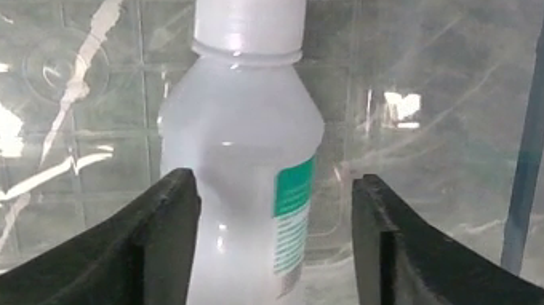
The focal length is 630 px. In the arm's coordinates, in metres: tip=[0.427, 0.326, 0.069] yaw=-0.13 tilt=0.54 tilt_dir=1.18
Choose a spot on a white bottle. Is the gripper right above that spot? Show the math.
White bottle: pixel (247, 126)
Spot straight below the gripper: (281, 164)
Offset right in the picture ~ -0.007 m
Offset up in the picture ~ 0.010 m
Picture right, in the arm's axes = (cos(yaw), sin(yaw)) = (cos(-0.13), sin(-0.13)) = (0.992, -0.130)
Picture up, in the arm's axes = (-sin(yaw), cos(yaw)) = (0.130, 0.992)
Move = offset right * picture right + offset up * picture up = -0.007 * (0.992, -0.130) + 0.010 * (0.130, 0.992) = (-0.006, 0.011) m
Target = tip + move = (0.427, 0.326) + (-0.006, 0.011) = (0.421, 0.337) m
Distance to move = sqrt((-0.006)**2 + 0.011**2) = 0.013 m
Lined up (within 0.02 m)? 0.013 < 0.02, so yes
